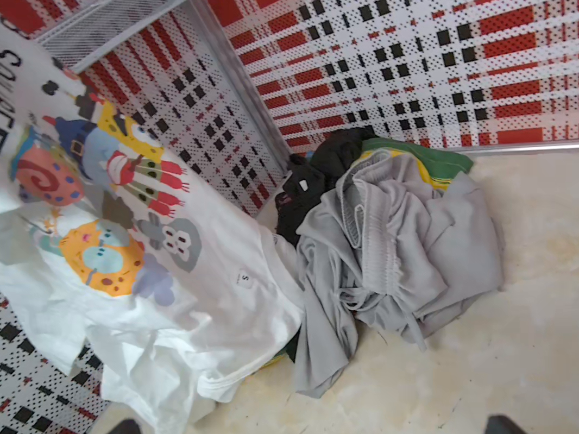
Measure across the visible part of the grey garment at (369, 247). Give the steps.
Real span ≈ 21.0 cm
Endpoints: (339, 181), (412, 341)
Span in the image = sqrt((412 - 339)^2 + (341 - 181)^2) = 176 px
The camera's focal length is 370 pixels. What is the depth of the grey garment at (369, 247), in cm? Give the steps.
Depth = focal length * real span / span in the image = 370 * 21.0 / 176 = 44.1 cm
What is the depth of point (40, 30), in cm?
55.5
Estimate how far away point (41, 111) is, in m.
0.291
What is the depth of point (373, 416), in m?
0.394
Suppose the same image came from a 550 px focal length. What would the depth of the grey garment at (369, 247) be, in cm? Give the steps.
Depth = focal length * real span / span in the image = 550 * 21.0 / 176 = 65.6 cm
